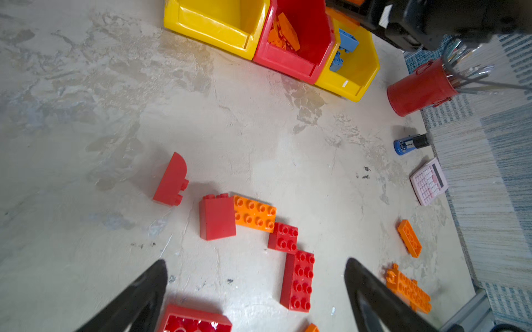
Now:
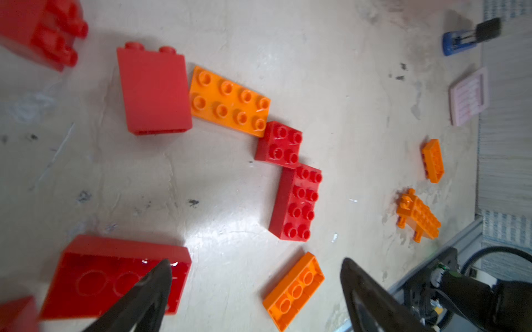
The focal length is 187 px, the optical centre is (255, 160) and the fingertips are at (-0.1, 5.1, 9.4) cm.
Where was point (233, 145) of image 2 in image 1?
[254, 239]
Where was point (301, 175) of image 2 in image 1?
[300, 258]
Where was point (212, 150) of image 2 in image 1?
[241, 243]
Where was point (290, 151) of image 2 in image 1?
[291, 241]
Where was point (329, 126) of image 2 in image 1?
[317, 218]
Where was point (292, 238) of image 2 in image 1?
[297, 309]
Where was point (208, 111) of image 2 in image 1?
[241, 220]
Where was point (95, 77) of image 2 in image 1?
[184, 208]
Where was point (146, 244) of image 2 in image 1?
[202, 312]
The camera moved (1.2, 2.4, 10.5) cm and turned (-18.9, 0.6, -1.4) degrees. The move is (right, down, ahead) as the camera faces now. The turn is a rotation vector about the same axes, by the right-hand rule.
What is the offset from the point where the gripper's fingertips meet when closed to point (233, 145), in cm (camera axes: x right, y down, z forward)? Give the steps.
In image 1: (254, 239)
Lens distortion: small, but non-square pixels can throw off triangulation
Depth ≈ 15.4 cm
Right of the camera = (x - centre x) × depth / focal length = (233 - 255) × 15.4 / 187 = -1.8 cm
Down from the camera = (y - centre y) × depth / focal length = (145 - 160) × 15.4 / 187 = -1.2 cm
Offset = (right, down, depth) - fingertips = (-1.8, -1.2, 15.4) - (-0.1, 5.1, 9.4) = (-1.7, -6.3, 6.0) cm
Is that point where the fingertips would close? no
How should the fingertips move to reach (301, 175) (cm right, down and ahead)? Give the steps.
In image 1: (300, 258)
Lens distortion: small, but non-square pixels can throw off triangulation
Depth ≈ 15.9 cm
Right of the camera = (x - centre x) × depth / focal length = (301 - 255) × 15.9 / 187 = 3.9 cm
Down from the camera = (y - centre y) × depth / focal length = (175 - 160) × 15.9 / 187 = 1.3 cm
Offset = (right, down, depth) - fingertips = (3.9, 1.3, 15.9) - (-0.1, 5.1, 9.4) = (4.0, -3.8, 6.5) cm
Is that point where the fingertips would close? no
